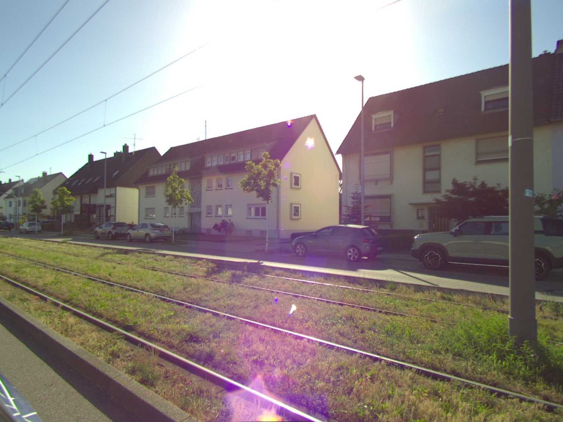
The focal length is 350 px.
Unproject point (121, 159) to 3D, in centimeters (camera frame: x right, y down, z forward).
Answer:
(-2686, -841, 5865)

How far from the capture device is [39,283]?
8.42 m

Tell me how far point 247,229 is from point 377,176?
1325cm

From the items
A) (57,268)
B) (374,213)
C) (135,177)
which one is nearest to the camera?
(57,268)

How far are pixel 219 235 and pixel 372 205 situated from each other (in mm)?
16654

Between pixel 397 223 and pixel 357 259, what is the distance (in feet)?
33.0

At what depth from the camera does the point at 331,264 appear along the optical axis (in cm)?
1389

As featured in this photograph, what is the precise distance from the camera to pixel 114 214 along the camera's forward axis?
1921 inches

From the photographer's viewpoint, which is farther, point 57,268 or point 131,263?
point 131,263

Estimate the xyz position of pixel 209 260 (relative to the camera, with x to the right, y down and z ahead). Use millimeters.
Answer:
(-2971, 1973, 14555)

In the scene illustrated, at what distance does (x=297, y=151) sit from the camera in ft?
104

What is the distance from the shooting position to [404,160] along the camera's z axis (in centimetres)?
2264

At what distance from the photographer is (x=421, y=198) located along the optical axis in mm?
21913

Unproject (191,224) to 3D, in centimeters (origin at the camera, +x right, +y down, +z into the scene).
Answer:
(-988, 146, 3850)

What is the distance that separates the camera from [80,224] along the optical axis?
5120 cm

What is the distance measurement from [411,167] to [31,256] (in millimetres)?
20878

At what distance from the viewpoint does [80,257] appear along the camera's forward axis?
1516 cm

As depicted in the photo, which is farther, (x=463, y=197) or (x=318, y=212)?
(x=318, y=212)

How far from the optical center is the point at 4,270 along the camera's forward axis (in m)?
10.9

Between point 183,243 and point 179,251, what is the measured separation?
4.61m

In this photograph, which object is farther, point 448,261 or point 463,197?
point 463,197

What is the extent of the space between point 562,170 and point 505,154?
2.60 meters

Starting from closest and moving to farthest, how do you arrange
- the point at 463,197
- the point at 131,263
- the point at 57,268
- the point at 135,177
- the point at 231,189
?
the point at 57,268 < the point at 131,263 < the point at 463,197 < the point at 231,189 < the point at 135,177
